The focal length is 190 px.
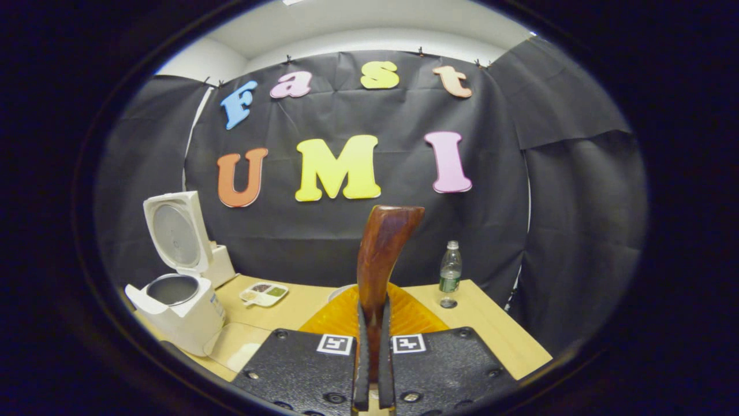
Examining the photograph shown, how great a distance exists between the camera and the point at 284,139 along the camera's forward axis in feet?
2.29

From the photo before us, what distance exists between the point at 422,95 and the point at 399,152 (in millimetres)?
363

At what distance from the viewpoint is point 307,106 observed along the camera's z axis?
683 millimetres

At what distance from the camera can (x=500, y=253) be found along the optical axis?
0.68 metres

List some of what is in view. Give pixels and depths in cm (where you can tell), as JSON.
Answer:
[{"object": "small divided dish", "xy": [264, 293], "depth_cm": 51.3}, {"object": "cooker", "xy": [179, 309]}, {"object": "water bottle", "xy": [449, 274]}]

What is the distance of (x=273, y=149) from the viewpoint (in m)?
0.70

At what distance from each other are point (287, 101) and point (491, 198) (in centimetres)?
106.5

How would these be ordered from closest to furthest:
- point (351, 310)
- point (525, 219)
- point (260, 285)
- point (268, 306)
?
point (351, 310) < point (268, 306) < point (260, 285) < point (525, 219)

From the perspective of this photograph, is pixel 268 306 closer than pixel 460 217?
Yes

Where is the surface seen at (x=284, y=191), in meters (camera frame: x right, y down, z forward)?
(-0.350, -0.098, 0.709)

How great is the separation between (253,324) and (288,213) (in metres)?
0.51

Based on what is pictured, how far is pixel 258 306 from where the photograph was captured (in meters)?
0.43

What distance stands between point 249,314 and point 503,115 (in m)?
1.39

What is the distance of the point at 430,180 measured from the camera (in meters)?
0.68

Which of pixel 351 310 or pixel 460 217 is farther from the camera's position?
pixel 460 217

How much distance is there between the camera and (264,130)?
2.239 ft

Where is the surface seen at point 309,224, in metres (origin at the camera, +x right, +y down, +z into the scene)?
(-0.236, 0.055, 0.707)

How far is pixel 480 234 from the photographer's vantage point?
0.68 meters
